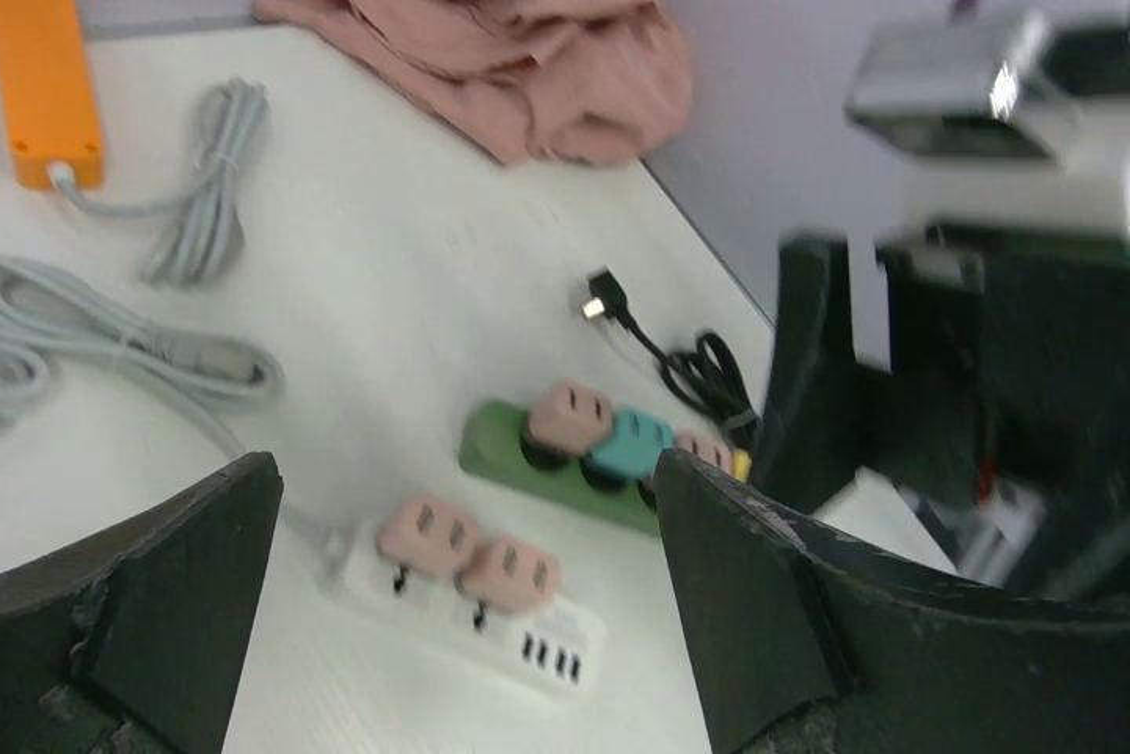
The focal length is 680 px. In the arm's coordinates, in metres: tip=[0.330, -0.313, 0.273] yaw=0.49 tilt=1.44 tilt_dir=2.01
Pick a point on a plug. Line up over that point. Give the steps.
Plug: pixel (429, 533)
Going straight down, the gripper lands at: (288, 654)
Gap right in the image ≈ 0.051 m
Gap up in the image ≈ 0.047 m
Image right, in the arm's axes = (cos(yaw), sin(yaw)) = (cos(0.49), sin(0.49)) = (0.882, 0.471)
Image up, in the arm's axes = (-sin(yaw), cos(yaw)) = (-0.471, 0.882)
Move = gap right * image right + gap up * image up = 0.051 * (0.882, 0.471) + 0.047 * (-0.471, 0.882) = (0.023, 0.065) m
Goal = tip + move = (0.330, -0.313) + (0.023, 0.065) = (0.353, -0.248) m
Distance to move = sqrt(0.023^2 + 0.065^2) = 0.069 m
Lined up before moving (within 0.02 m)? 0.069 >= 0.02, so no
